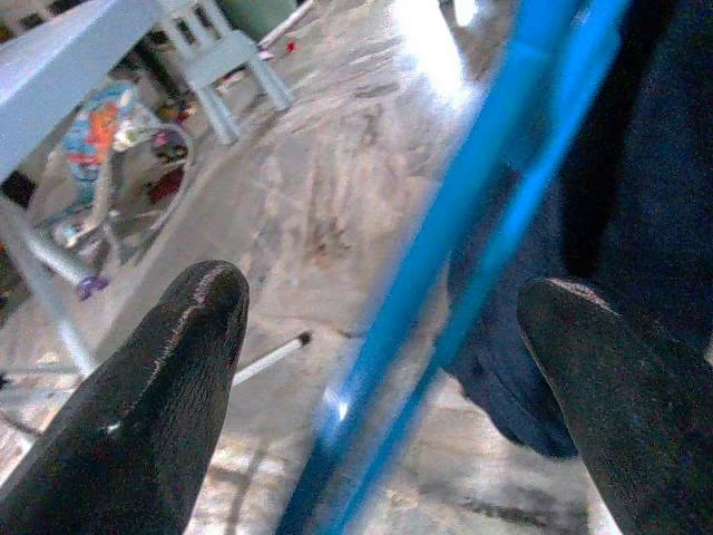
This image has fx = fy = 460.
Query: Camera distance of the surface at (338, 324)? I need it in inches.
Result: Along the camera's viewing axis, the surface at (338, 324) is 39.0 in out.
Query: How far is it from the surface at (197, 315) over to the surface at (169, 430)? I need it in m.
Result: distance from the surface at (197, 315) to the surface at (169, 430) is roughly 0.019 m
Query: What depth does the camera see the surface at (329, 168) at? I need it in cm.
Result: From the viewpoint of this photo, the surface at (329, 168) is 137.1 cm away.
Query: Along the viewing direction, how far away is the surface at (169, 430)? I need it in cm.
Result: The range from the camera to the surface at (169, 430) is 6.3 cm.
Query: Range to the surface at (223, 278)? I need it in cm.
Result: In this image, the depth of the surface at (223, 278) is roughly 8.9 cm.
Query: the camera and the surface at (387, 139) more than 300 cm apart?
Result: no
